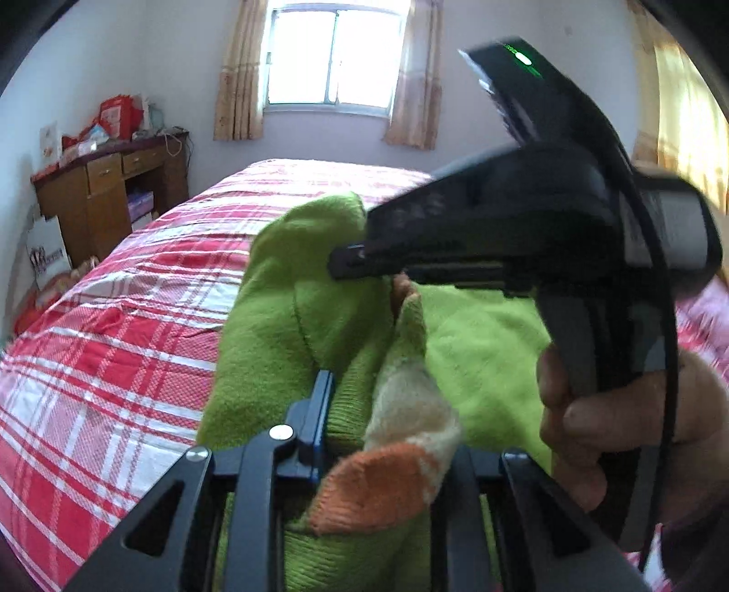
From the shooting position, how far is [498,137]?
1691mm

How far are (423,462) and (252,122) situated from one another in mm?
2151

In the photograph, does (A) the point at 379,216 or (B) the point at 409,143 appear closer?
(A) the point at 379,216

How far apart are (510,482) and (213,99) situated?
2.389 meters

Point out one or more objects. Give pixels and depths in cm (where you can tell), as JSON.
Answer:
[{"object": "curtained window", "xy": [335, 59]}, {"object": "small green knit sweater", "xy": [479, 337], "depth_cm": 18.7}, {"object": "wooden desk", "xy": [105, 191]}, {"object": "red plaid bed", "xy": [137, 328], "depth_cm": 18.9}, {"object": "white bag", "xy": [48, 260]}]

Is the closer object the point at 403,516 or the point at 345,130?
the point at 403,516

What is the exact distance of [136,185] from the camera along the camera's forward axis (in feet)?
4.221

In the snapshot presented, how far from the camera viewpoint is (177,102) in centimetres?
137.0

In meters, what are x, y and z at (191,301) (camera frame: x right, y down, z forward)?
(-0.155, -0.008, 0.231)

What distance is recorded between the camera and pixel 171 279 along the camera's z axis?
254 millimetres

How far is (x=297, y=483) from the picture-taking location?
64mm

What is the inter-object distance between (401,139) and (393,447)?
81.80 inches

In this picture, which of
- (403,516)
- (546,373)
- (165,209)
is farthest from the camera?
(165,209)

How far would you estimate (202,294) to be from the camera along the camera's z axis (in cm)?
24.2

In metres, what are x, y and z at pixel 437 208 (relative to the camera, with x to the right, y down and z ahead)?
(0.022, -0.027, 0.069)

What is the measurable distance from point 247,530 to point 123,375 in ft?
0.609

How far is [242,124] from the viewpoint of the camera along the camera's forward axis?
1.539 m

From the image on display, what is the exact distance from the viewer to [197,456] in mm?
61
